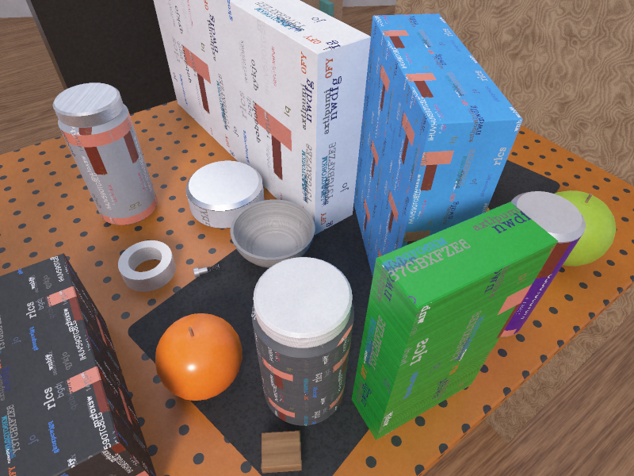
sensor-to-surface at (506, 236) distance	24.4 centimeters.
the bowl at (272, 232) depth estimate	48.4 centimeters.
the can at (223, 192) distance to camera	48.2 centimeters.
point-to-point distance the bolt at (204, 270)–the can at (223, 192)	9.1 centimeters.
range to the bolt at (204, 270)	44.3 centimeters.
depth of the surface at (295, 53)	36.3 centimeters.
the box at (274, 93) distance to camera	42.0 centimeters.
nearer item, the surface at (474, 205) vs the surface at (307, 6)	The surface at (474, 205).
